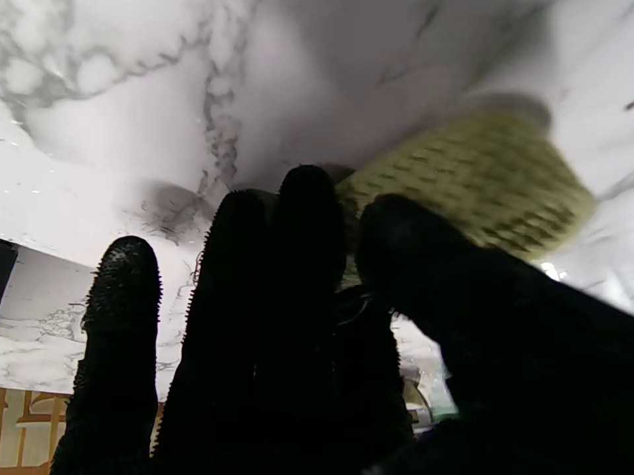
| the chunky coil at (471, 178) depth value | 0.100m. |
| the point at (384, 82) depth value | 0.096m. |
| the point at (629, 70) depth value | 0.103m. |
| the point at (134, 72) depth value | 0.083m. |
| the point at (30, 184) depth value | 0.109m. |
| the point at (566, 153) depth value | 0.129m. |
